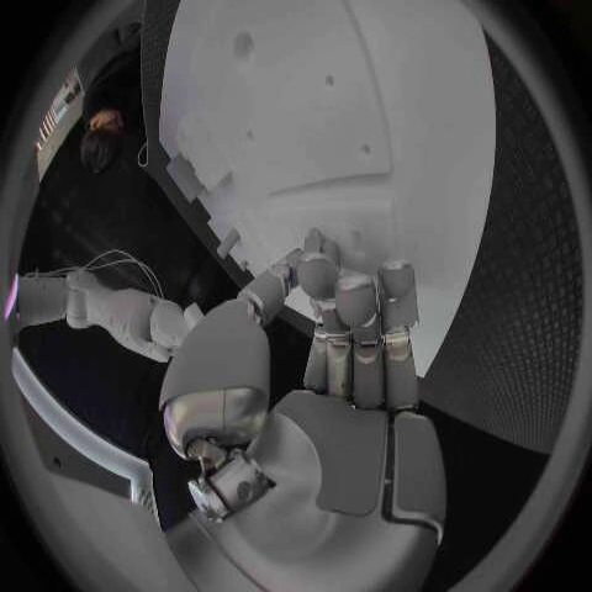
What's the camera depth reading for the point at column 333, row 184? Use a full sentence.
From the viewpoint of this photo, the point at column 333, row 184 is 9.9 centimetres away.
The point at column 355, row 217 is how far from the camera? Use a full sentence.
The camera sees the point at column 355, row 217 at a depth of 9.8 centimetres.
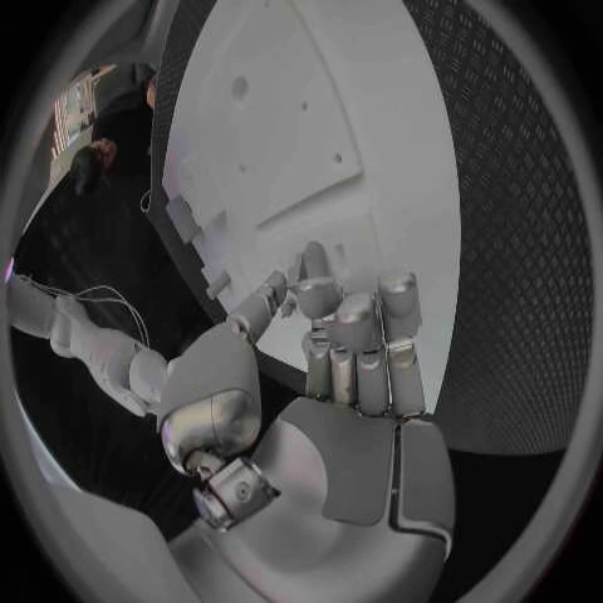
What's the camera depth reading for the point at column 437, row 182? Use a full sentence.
From the viewpoint of this photo, the point at column 437, row 182 is 6.4 centimetres away.
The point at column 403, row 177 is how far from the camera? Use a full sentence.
The camera sees the point at column 403, row 177 at a depth of 7.4 centimetres.
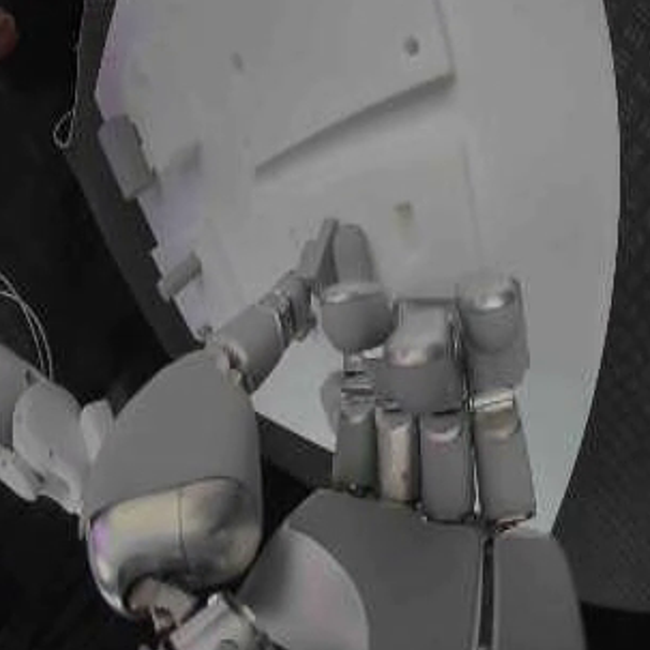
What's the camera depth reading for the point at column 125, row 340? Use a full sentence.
From the viewpoint of this photo, the point at column 125, row 340 is 52.4 centimetres away.
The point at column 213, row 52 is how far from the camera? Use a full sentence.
The camera sees the point at column 213, row 52 at a depth of 11.9 centimetres.
